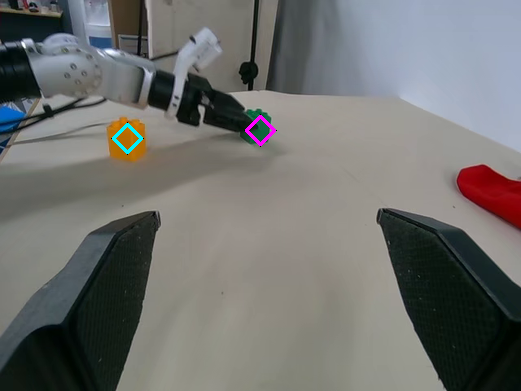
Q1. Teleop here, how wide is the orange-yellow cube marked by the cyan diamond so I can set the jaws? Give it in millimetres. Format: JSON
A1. {"result_mm": 40}

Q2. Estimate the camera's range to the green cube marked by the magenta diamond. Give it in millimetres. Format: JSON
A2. {"result_mm": 450}

